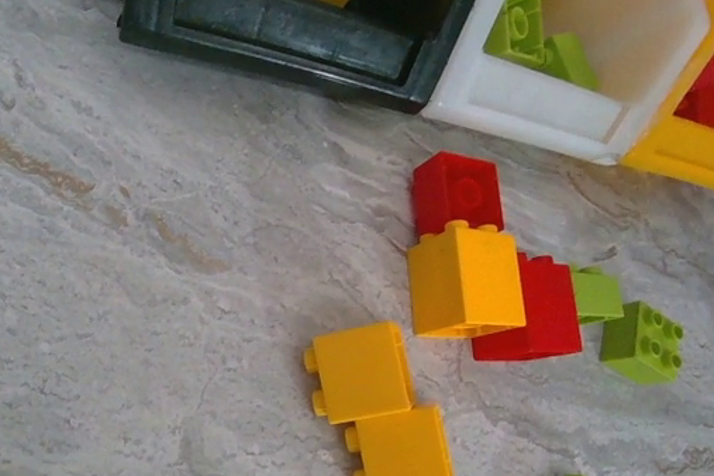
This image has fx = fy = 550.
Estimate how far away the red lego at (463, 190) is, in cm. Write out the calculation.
Real span ≈ 3.8 cm
Opposite edges: (412, 195), (499, 188)
Span in the image = √((499 − 412)² + (195 − 188)²) = 87 px
Distance from the camera = focal length × real span / span in the image = 550 × 3.8 / 87 = 24.0 cm
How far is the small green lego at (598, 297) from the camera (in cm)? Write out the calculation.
Real span ≈ 2.3 cm
Opposite edges: (594, 268), (602, 320)
Span in the image = √((602 − 594)² + (320 − 268)²) = 53 px
Distance from the camera = focal length × real span / span in the image = 550 × 2.3 / 53 = 23.9 cm
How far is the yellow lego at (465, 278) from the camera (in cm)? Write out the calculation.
Real span ≈ 4.3 cm
Opposite edges: (410, 284), (518, 273)
Span in the image = √((518 − 410)² + (284 − 273)²) = 109 px
Distance from the camera = focal length × real span / span in the image = 550 × 4.3 / 109 = 21.7 cm
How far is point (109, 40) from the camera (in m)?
0.202
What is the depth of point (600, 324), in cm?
28.7
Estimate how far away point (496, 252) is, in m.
0.221
